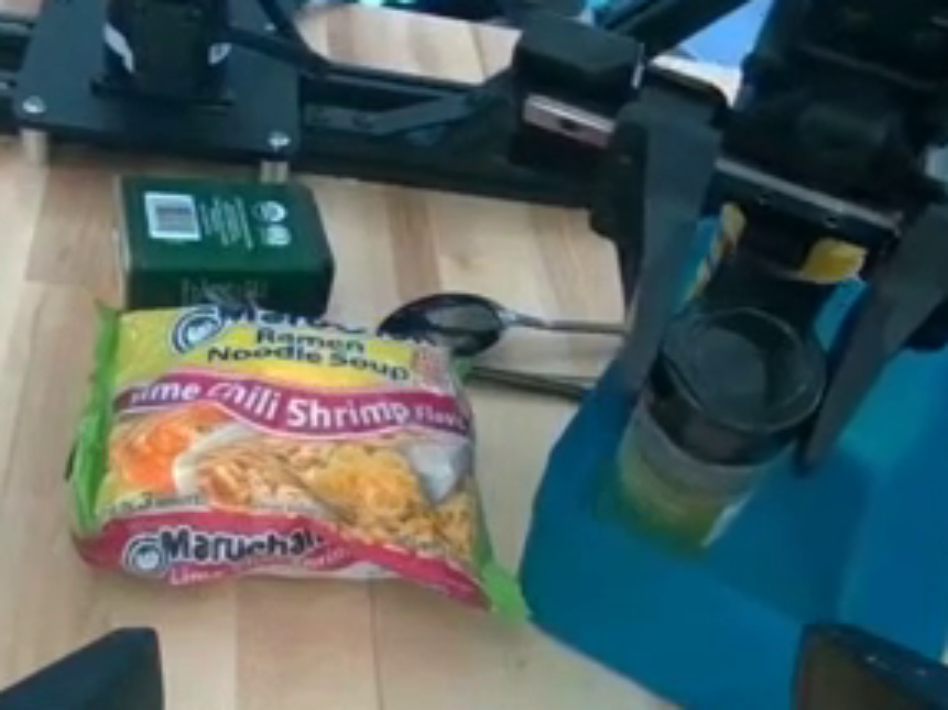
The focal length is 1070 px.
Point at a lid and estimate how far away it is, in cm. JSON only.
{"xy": [741, 381], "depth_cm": 28.3}
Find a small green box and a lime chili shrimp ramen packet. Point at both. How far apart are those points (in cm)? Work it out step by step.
Small green box: pixel (219, 222), depth ≈ 42.5 cm
Lime chili shrimp ramen packet: pixel (285, 477), depth ≈ 33.4 cm
Difference across the image ≈ 10.8 cm
Depth difference = 42.5 − 33.4 = 9.1 cm
Straight-line distance = √(difference across the image² + depth difference²) = √(10.8² + 9.1²) = 14.1 cm
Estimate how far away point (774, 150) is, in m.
0.303
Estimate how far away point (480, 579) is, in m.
0.344
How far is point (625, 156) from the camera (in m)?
0.301
